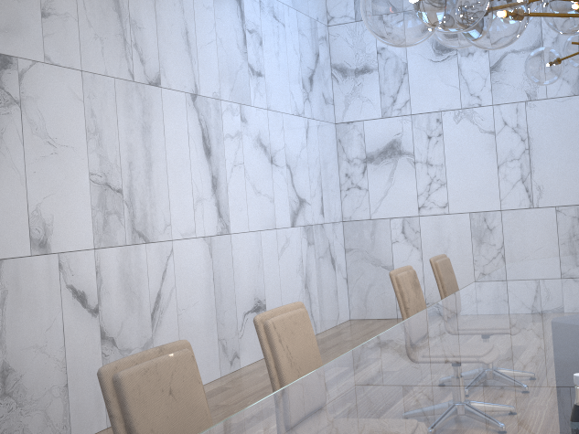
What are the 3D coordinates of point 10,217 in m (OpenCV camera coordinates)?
(-1.69, 0.00, 5.01)

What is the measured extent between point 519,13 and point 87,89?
358 cm

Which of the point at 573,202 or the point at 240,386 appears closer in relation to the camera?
the point at 240,386

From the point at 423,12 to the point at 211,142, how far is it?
4915 millimetres

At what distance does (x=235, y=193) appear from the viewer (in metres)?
7.69

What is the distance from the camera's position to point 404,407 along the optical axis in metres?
2.22

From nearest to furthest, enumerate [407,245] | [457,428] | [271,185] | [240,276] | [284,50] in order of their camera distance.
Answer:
[457,428]
[240,276]
[271,185]
[284,50]
[407,245]

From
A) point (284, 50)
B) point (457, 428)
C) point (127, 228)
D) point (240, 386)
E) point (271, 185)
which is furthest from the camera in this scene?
point (284, 50)

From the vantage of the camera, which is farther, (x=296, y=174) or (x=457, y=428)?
(x=296, y=174)

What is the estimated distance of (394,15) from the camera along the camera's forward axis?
2.56 m

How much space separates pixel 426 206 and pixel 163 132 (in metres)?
4.24

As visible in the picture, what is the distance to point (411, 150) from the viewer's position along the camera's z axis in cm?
989

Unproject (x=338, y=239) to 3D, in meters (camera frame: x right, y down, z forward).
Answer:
(0.62, 0.28, 10.12)

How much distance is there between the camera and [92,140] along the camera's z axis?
578 centimetres

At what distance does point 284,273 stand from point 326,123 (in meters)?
2.29

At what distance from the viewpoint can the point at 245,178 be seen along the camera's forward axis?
311 inches

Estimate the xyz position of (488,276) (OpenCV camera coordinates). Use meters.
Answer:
(1.44, 0.43, 5.80)

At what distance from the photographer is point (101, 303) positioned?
5.76m

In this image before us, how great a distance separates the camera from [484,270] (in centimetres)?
958

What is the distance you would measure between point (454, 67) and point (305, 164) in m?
2.20

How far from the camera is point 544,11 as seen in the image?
3851 mm

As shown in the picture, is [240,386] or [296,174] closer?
[240,386]

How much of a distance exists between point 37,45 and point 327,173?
507 centimetres
